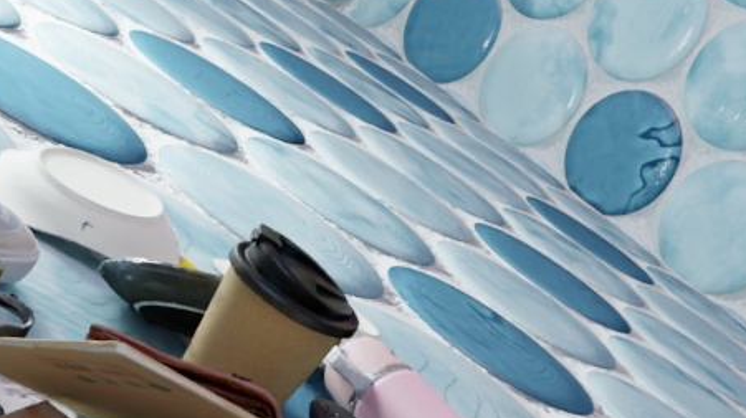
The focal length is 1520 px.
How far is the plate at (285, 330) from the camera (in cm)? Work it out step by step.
Endpoints: (215, 263), (360, 330)
Real size ≈ 13.5 cm
Size in the image = √((360 - 215)² + (330 - 263)²) = 160 px
Depth = focal length × real size / size in the image = 1520 × 13.5 / 160 = 128.2 cm
